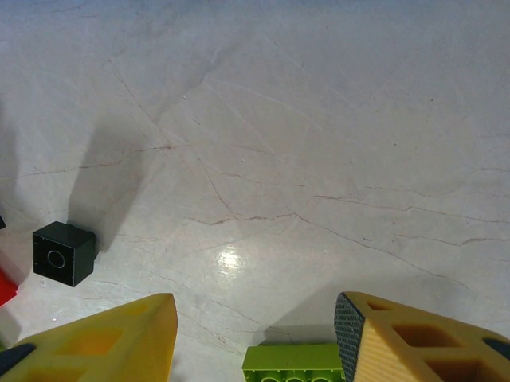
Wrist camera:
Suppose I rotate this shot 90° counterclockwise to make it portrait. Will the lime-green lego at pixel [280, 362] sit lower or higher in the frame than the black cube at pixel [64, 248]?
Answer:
higher
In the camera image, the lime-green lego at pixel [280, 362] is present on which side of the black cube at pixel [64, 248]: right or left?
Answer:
right
